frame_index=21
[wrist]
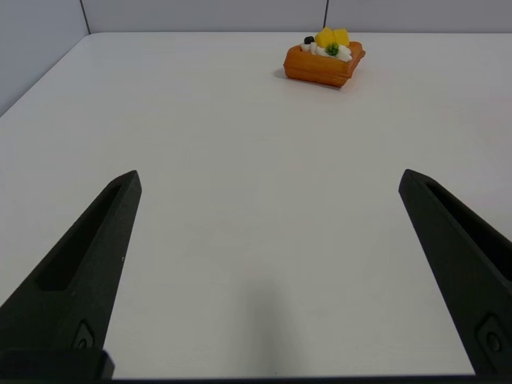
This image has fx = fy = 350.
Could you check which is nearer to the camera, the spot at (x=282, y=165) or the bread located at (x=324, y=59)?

The spot at (x=282, y=165)

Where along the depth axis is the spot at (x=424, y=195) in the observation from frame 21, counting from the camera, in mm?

105 mm

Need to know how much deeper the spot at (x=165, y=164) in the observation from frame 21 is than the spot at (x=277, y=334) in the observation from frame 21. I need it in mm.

115 mm

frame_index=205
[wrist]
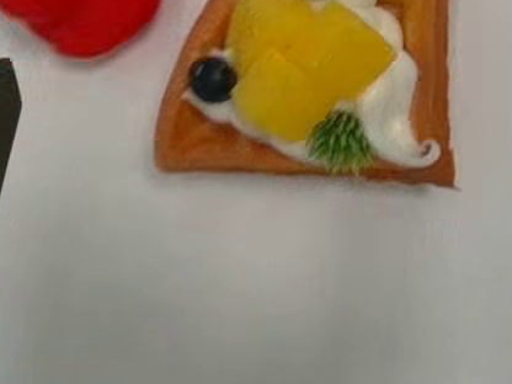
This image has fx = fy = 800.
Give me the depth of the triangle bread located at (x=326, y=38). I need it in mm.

186 mm

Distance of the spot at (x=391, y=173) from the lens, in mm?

213 mm

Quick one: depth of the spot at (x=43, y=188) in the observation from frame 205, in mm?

269 mm

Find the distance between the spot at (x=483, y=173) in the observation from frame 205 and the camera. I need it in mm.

236 mm

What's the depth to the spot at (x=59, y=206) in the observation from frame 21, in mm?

262 mm

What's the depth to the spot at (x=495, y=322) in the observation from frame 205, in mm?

244 mm

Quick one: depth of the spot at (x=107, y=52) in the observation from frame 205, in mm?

242 mm

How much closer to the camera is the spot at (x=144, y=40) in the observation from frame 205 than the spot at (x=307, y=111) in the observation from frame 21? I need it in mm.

130 mm

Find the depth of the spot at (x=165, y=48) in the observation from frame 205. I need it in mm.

251 mm

